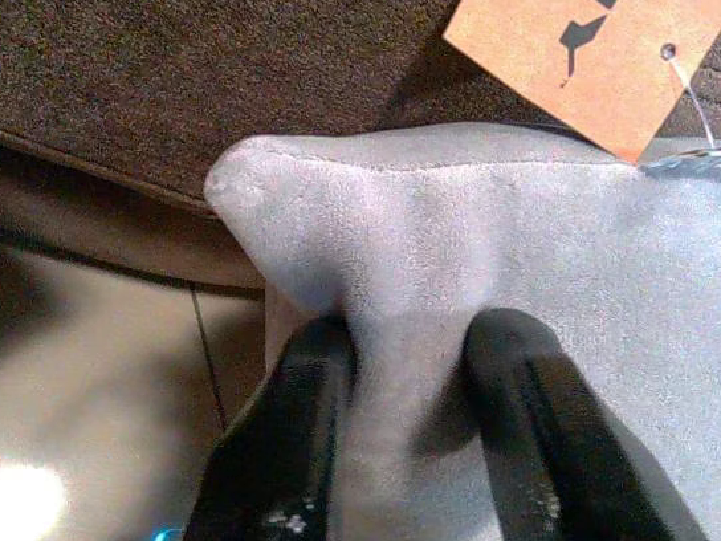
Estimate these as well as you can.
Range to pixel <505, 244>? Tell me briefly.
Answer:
Estimated at 4.0 in.
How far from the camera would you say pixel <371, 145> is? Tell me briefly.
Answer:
4.0 in or so.
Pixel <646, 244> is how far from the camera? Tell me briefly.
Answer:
Looks like 4.4 in.
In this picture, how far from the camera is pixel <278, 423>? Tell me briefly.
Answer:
Pixel <278, 423> sits about 2.7 in away.
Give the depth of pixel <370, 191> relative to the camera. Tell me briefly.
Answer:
Close to 3.7 in.
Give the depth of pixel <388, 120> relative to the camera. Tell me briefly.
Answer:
4.5 in from the camera.
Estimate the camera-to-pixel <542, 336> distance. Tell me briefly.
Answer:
About 3.5 in from the camera.
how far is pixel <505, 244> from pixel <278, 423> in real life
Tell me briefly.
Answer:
I'd say 2.2 in.
